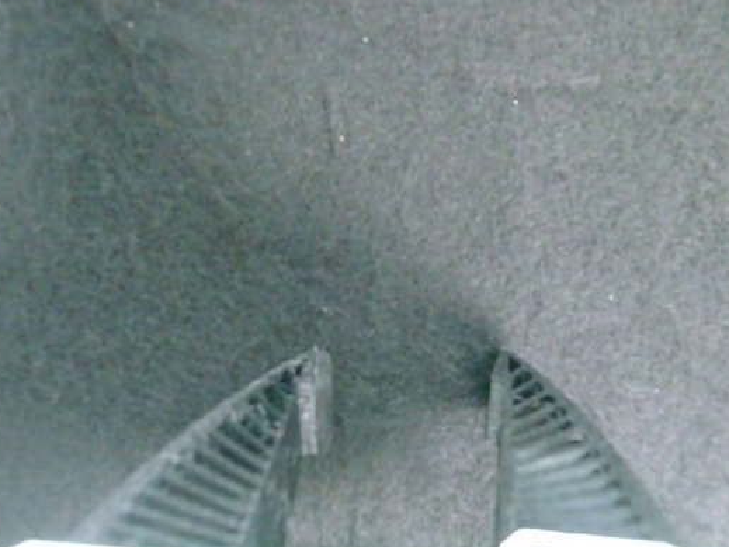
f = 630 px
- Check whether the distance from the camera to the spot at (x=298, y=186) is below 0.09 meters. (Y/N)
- N
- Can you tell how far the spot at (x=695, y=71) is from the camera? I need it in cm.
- I'd estimate 12.8 centimeters.
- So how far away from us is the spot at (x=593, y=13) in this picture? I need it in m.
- Depth: 0.128 meters.
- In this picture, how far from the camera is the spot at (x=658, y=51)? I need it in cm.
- 12.8 centimeters.
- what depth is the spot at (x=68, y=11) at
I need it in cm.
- About 13.1 centimeters from the camera.
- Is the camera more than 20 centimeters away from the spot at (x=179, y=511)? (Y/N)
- N
